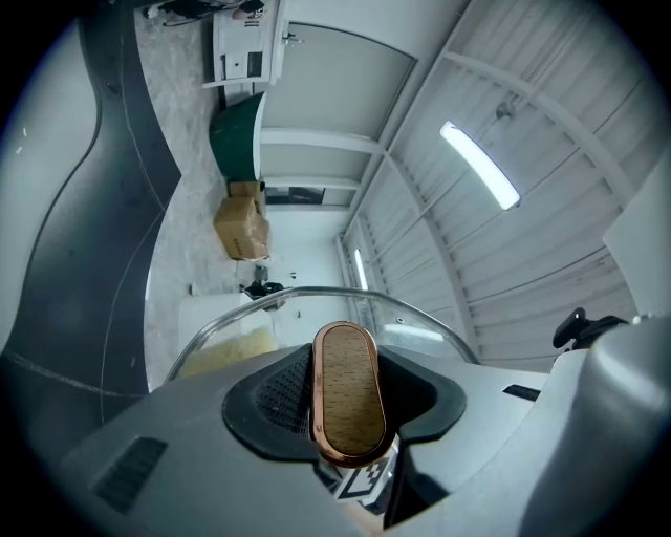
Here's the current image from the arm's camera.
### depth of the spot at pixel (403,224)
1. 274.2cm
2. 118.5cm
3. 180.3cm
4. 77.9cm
1.

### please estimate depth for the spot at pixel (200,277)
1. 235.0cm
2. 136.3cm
2.

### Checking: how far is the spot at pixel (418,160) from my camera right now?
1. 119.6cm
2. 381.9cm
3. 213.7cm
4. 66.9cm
3.

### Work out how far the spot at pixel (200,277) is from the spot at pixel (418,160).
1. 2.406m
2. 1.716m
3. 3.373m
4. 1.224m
3.

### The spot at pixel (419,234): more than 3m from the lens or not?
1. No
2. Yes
1.

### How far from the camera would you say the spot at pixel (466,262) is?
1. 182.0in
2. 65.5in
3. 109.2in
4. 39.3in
2.

